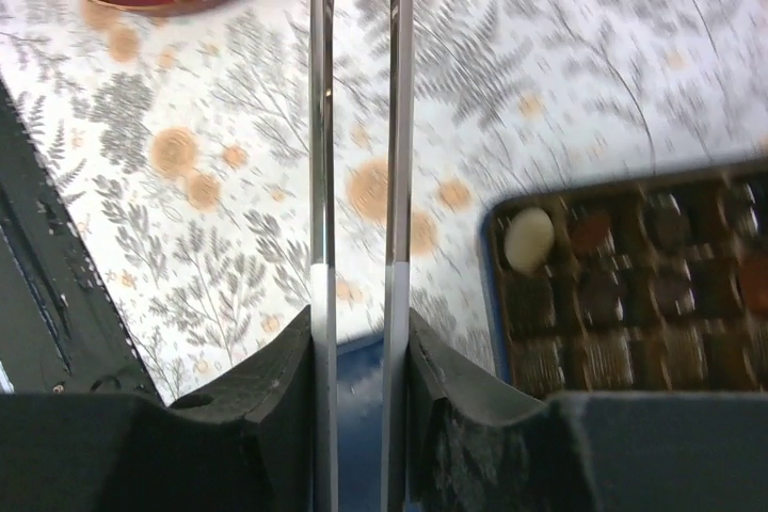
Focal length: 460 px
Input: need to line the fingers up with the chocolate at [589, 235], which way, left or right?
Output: right
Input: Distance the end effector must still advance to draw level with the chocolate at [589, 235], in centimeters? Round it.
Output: 11
